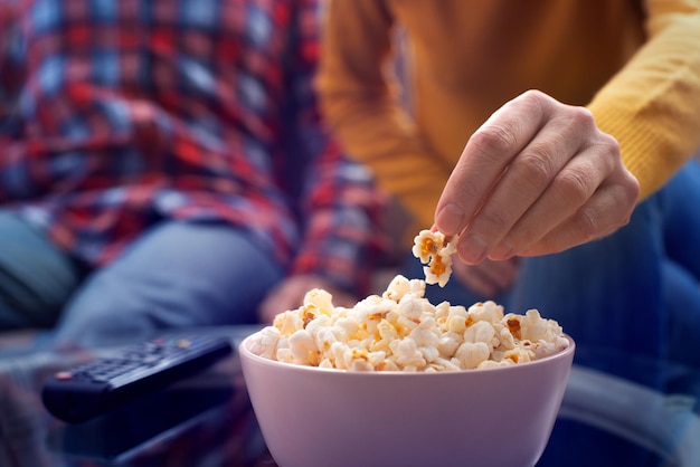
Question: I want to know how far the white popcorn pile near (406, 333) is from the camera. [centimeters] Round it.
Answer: It's about 48 cm away.

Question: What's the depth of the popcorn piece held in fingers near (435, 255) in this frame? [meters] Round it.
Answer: 0.50 m.

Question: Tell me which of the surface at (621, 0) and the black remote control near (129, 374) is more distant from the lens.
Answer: The surface at (621, 0) is further.

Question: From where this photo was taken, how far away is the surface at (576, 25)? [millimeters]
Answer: Somewhere near 820 mm.

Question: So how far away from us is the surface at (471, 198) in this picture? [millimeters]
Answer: Depth: 475 mm.

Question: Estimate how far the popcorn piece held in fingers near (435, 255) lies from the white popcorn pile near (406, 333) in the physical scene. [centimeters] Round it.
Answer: About 4 cm, straight-line.

